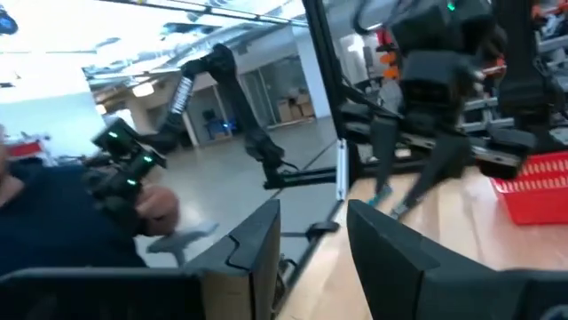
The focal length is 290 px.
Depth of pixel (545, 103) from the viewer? 0.517 metres
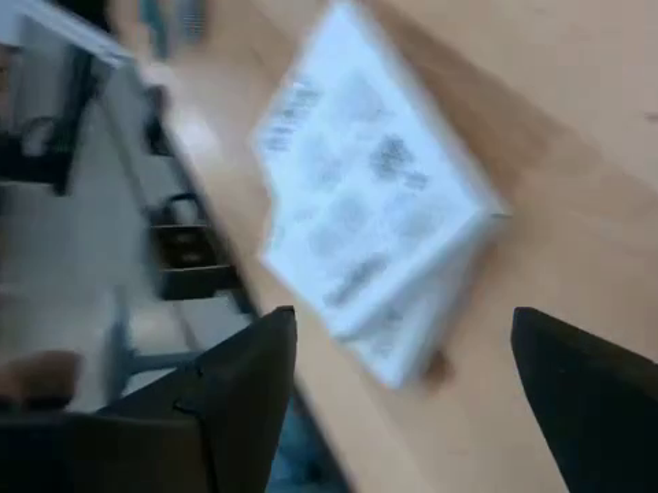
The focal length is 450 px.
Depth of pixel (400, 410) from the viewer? 0.210 metres
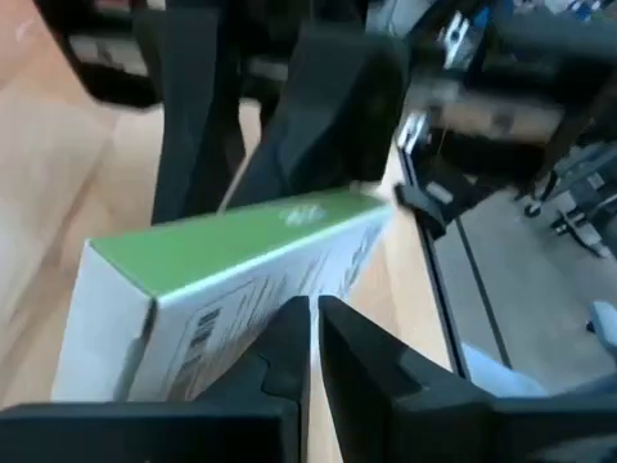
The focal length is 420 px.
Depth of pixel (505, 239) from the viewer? 3.162 metres
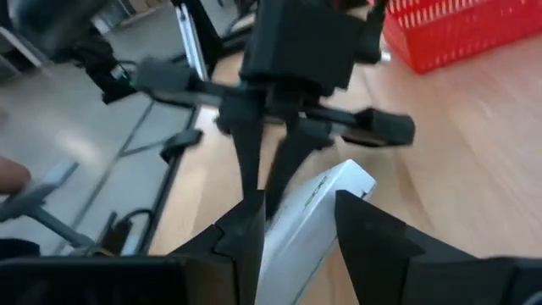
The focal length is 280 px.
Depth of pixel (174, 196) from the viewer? 0.293 metres
